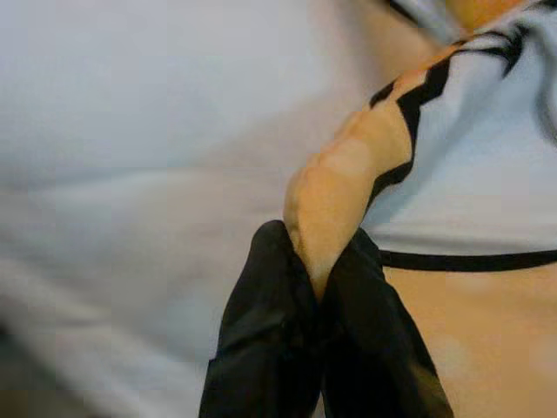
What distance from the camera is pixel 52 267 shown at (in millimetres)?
193

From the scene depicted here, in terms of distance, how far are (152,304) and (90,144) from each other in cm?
8.3

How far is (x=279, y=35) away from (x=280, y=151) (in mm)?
69

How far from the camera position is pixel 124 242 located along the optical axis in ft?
0.55

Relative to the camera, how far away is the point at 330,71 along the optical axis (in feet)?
0.61

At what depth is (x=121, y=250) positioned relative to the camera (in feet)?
0.56

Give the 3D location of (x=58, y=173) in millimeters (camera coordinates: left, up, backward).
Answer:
(105, 16, -168)

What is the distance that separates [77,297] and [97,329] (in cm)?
2.3

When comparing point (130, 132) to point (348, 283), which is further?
point (130, 132)

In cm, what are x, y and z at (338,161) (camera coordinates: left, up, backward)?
(-1.3, 1.0, -7.6)

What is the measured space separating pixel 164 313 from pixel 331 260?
13.5 cm

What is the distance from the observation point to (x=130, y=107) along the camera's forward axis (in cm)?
16.9

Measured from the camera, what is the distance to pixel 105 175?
6.55 inches

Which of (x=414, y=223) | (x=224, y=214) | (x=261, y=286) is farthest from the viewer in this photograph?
(x=224, y=214)

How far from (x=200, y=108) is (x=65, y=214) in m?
0.08

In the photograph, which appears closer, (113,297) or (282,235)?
(282,235)

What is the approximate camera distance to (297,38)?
0.626 ft

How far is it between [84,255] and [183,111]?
8.8 centimetres

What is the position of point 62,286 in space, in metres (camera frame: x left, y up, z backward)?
(0.123, -0.045, -0.199)

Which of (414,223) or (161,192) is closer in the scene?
(414,223)

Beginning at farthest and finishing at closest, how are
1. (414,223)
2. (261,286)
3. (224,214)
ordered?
(224,214) → (414,223) → (261,286)

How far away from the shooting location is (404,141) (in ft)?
0.31

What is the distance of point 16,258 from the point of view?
198 millimetres
